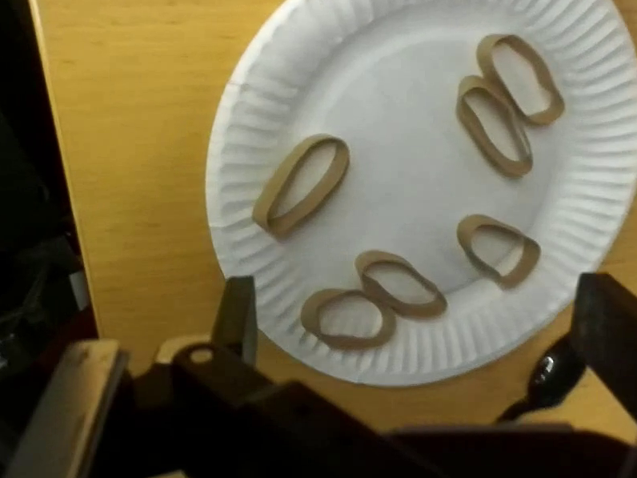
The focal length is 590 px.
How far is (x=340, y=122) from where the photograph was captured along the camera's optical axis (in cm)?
27.5

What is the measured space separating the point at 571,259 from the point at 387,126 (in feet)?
0.444

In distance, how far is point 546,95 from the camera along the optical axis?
29.6cm

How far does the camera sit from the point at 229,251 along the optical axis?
282 millimetres

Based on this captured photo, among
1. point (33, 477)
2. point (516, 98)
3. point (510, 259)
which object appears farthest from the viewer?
point (510, 259)

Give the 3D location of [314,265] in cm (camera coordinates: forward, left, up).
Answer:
(29.8, 0.2, -1.3)

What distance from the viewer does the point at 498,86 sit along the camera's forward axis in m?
0.286

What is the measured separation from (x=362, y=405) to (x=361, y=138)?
15.8 centimetres

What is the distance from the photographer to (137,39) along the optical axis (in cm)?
24.4

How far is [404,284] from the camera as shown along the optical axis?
31.6 centimetres

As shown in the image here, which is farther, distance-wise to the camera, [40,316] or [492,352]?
[492,352]

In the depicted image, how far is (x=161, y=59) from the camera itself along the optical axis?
0.249m

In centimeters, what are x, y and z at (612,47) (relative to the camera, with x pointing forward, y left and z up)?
(28.9, -14.4, 9.4)

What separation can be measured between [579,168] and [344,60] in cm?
14.4

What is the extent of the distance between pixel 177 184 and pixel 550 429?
205 mm

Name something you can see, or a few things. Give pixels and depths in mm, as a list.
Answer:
- plate [402,137]: 286 mm

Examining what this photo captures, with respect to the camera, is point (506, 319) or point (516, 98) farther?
point (506, 319)

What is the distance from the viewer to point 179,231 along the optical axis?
0.278 meters
